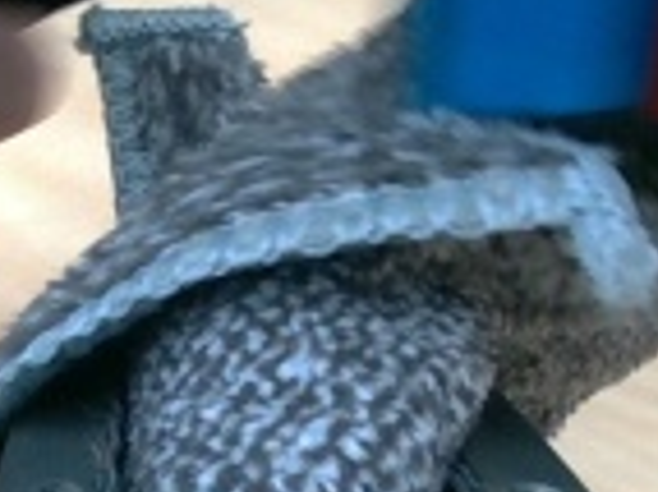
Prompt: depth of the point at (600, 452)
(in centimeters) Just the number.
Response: 20.8

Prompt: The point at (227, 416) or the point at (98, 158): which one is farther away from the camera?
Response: point at (98, 158)

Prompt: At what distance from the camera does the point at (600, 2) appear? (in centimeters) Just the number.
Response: 8.1

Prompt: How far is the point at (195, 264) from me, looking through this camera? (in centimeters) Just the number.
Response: 8.1

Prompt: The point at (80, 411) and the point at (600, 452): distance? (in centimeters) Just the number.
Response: 14.9

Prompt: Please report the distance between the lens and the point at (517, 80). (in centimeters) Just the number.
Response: 8.4

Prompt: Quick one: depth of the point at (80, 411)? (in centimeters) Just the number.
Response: 8.2

